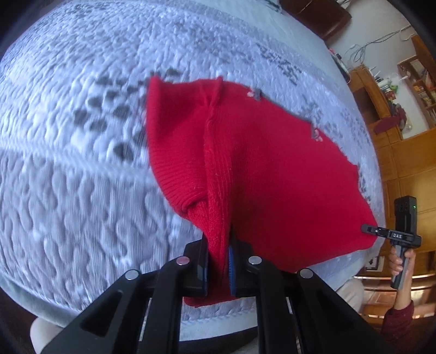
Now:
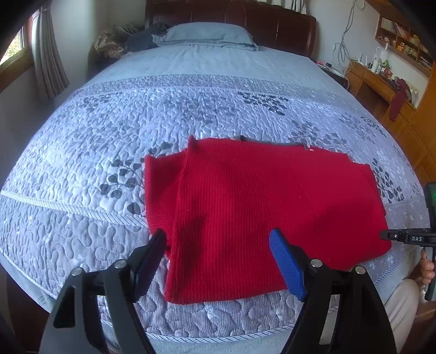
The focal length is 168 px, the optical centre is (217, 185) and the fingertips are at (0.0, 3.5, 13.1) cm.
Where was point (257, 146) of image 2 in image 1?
[275, 109]
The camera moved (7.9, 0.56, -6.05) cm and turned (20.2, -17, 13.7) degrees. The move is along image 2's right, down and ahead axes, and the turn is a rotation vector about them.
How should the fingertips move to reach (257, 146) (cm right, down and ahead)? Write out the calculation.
In image 1: (275, 109)
Lens distortion: large, but it mostly cancels out here
With the camera's turn undone = (275, 109) rotated by (-20.2, 17, -13.7) degrees = (314, 150)
Disparity in x = 314 - 257 = 57 px
Pixels from centre = 314 - 217 = 97 px
Depth = (focal length * move right - pixels from centre * move ahead) / disparity = (168 * 7.9 - 97 * (-6.05)) / 57 = (1327.2 - (-586.85)) / 57 = 1914.05 / 57 = 33.6 cm
Right of the camera ≈ 8.4 cm
Down from the camera ≈ -8.1 cm
From the fingertips = (right, down, depth) - fingertips = (8.4, -8.1, 33.6) - (0.0, 3.5, 13.1) = (8.4, -11.6, 20.5) cm
Between the fingers? no
